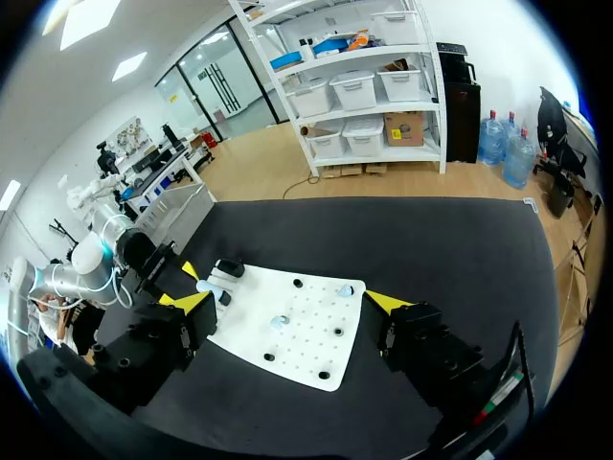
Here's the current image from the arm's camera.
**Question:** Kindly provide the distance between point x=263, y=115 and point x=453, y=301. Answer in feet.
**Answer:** 13.0ft

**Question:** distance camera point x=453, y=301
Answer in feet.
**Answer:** 0.6ft

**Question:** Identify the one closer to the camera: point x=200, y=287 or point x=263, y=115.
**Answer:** Point x=200, y=287

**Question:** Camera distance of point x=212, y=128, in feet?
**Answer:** 13.0ft

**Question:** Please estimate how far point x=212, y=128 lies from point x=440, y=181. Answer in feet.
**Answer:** 14.5ft

